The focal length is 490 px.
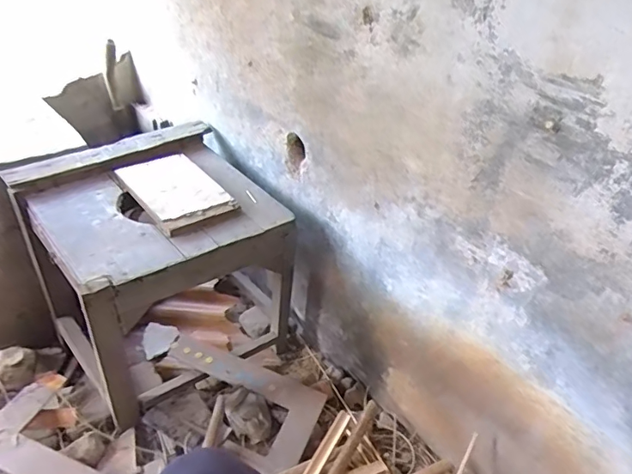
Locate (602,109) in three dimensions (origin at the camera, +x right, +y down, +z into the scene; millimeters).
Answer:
(331, -147, 540)

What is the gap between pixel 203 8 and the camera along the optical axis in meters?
1.247

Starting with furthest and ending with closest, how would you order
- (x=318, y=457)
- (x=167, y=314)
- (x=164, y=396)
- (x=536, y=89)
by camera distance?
(x=167, y=314) > (x=164, y=396) > (x=318, y=457) > (x=536, y=89)

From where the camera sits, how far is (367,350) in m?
1.098

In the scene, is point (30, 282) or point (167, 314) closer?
point (30, 282)

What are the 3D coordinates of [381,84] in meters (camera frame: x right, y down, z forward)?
(0.108, -0.249, 0.792)

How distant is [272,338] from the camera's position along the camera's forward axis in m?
1.217

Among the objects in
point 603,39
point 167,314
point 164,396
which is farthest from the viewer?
point 167,314

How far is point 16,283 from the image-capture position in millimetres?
1143

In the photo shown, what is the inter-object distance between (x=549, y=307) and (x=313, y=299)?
63.5cm

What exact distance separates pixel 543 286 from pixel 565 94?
0.274 m

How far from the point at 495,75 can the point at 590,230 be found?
236mm

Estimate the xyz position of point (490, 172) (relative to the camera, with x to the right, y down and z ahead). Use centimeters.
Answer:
(25.3, -9.4, 68.8)

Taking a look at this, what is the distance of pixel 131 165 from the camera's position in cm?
108.6

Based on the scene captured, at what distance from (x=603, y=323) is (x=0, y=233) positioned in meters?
1.127

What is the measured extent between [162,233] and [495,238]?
599 mm

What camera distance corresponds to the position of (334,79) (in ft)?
2.811

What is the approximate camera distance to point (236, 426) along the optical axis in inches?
41.34

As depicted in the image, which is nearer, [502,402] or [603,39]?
[603,39]

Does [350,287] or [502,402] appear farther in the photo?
[350,287]

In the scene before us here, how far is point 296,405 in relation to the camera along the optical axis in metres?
1.076

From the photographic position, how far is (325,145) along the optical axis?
941 millimetres

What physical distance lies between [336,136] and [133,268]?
43.1 centimetres
